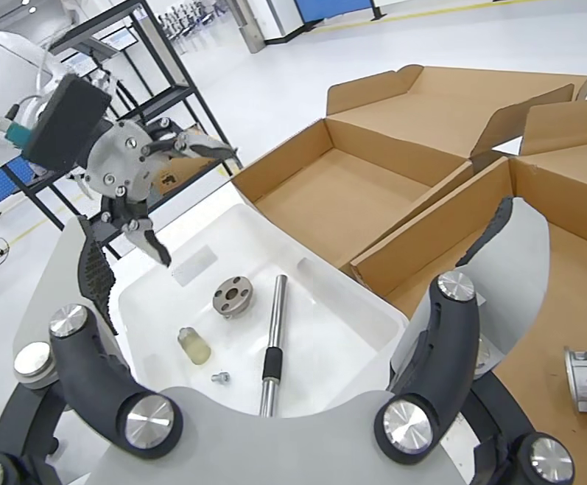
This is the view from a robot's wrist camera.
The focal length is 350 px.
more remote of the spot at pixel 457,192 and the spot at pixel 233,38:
spot at pixel 233,38
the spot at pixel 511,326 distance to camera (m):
0.083
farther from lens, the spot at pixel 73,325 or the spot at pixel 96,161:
spot at pixel 96,161
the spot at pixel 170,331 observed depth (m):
0.490
